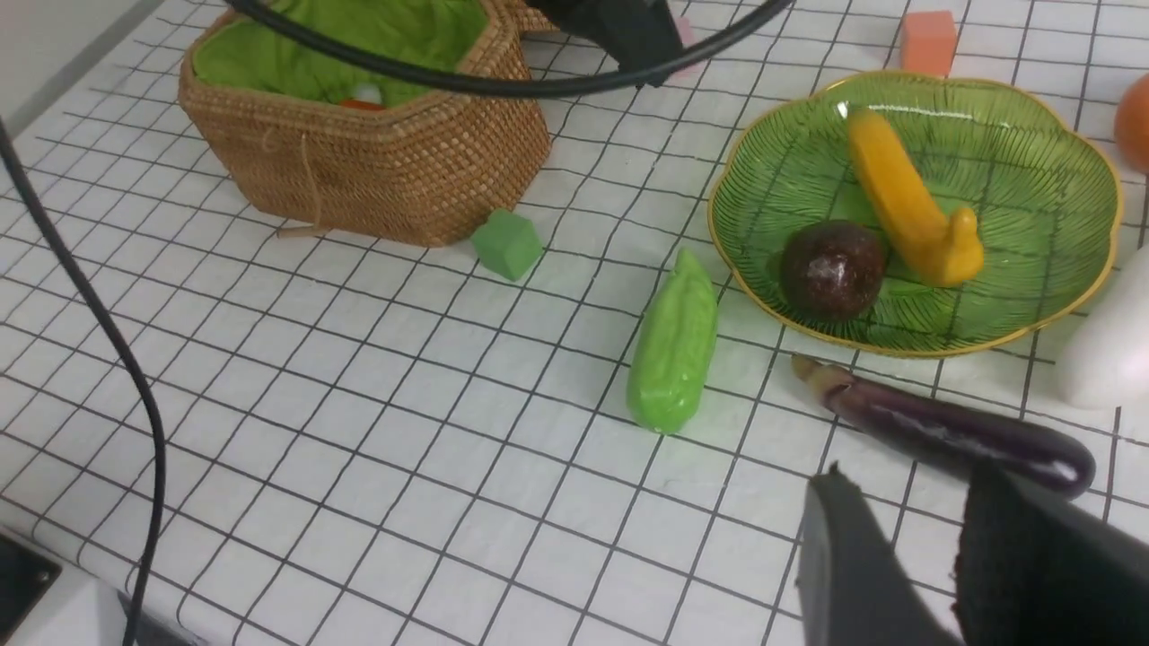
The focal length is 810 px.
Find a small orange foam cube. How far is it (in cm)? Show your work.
Location: (929, 40)
Edges: (902, 41), (956, 44)
Span in pixels = sqrt((956 - 902)**2 + (44 - 41)**2) = 54 px
Physical span ~ 3.9 cm
Depth = focal length * physical span / span in pixels = 810 * 3.9 / 54 = 58.5 cm
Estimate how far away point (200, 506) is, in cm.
54.8
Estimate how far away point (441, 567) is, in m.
0.486
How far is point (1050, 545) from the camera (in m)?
0.089
